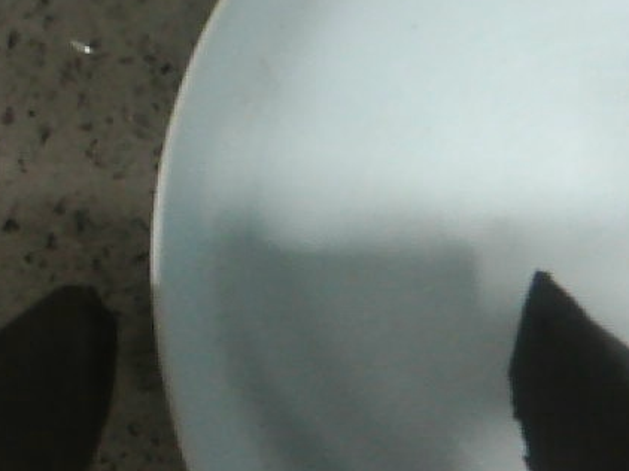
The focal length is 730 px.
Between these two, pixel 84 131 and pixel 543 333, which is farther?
pixel 84 131

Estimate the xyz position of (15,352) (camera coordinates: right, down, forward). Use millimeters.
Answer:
(-36, 14, 91)

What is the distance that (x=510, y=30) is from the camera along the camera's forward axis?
0.493ft

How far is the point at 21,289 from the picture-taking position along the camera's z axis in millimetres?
136

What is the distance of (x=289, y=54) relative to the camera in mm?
133

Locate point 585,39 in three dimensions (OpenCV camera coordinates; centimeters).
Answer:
(5.8, -4.2, 15.3)

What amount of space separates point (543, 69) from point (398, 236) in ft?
0.16

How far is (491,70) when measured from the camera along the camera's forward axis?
0.15m

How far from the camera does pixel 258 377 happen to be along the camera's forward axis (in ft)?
0.45

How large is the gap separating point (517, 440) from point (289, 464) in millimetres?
48

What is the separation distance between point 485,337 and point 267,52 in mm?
72

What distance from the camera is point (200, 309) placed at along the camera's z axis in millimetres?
130

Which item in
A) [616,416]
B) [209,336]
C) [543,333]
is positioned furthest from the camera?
[209,336]

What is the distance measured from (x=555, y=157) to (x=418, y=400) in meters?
0.06

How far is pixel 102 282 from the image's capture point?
138 millimetres

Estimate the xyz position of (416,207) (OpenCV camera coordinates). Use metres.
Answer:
(0.021, -0.006, 0.147)

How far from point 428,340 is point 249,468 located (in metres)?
0.04

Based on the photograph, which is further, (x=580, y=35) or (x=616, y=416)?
(x=580, y=35)

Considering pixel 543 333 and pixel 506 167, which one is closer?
pixel 543 333

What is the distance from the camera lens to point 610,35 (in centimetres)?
15.4

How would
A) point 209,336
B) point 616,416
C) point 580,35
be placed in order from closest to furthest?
1. point 616,416
2. point 209,336
3. point 580,35

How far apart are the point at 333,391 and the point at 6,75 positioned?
0.281 ft

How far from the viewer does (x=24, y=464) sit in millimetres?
91
